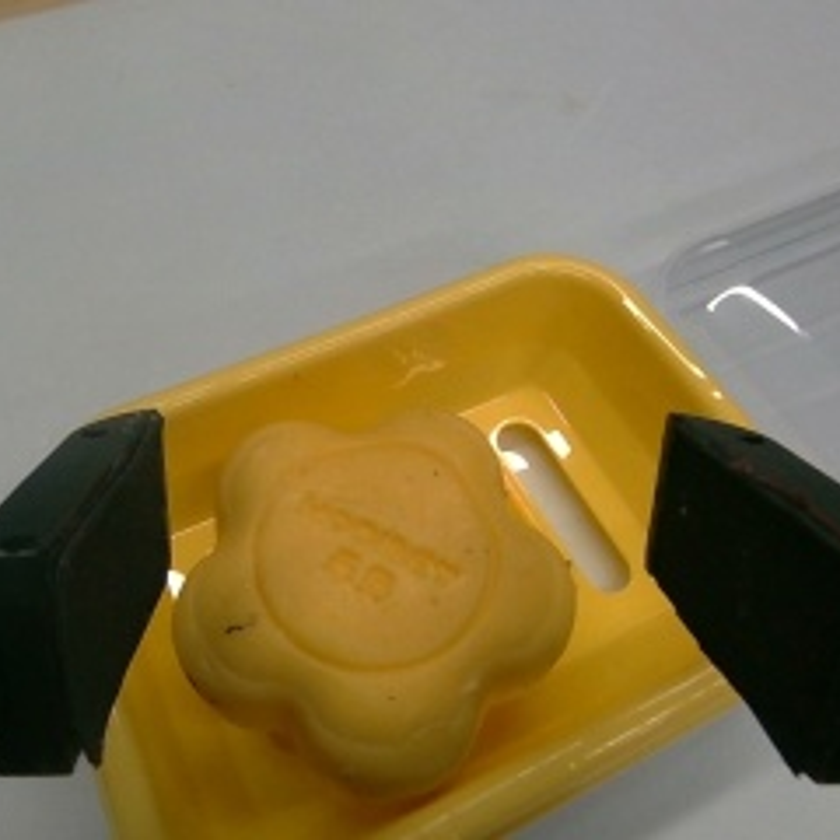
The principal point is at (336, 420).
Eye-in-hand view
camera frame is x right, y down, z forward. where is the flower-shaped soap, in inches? (0.2, 1.1, 4.5)
